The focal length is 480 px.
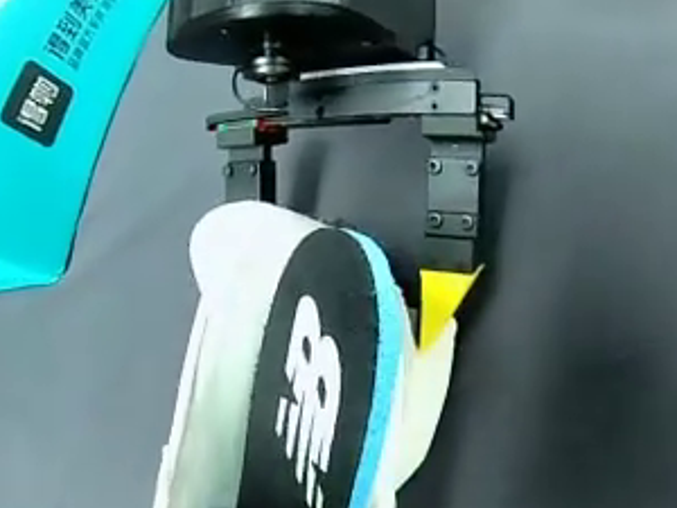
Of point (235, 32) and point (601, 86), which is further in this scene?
point (601, 86)

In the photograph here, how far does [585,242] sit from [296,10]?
0.544 ft

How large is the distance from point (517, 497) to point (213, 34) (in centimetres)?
21.4

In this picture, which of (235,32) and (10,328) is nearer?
(235,32)

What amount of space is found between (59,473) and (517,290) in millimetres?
333

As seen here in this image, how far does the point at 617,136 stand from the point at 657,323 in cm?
10.2

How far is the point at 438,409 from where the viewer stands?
197 mm

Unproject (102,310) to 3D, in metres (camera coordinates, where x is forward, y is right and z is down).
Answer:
(0.309, -0.168, 0.032)

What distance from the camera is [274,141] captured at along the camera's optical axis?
22.4 cm

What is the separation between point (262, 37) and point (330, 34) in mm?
21

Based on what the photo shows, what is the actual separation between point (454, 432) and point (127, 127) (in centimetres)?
34.4

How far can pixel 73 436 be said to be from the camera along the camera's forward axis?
0.944 feet

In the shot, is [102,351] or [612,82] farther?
[102,351]

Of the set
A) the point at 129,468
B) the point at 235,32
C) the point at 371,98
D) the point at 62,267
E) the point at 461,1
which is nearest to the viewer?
the point at 235,32

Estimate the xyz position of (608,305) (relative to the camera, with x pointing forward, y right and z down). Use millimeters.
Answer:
(193, 123, 19)

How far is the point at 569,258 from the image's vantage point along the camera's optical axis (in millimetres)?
207

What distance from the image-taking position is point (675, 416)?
6.46 inches

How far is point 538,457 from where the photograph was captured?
0.595 ft

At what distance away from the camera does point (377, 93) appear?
0.17 metres

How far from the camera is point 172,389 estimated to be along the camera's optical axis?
0.26 m

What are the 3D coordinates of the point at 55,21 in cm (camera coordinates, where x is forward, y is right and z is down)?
(31.1, -23.3, -20.7)

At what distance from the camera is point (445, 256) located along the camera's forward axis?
0.18 m

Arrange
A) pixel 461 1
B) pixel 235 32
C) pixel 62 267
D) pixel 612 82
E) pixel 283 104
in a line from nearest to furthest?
pixel 235 32, pixel 283 104, pixel 612 82, pixel 461 1, pixel 62 267
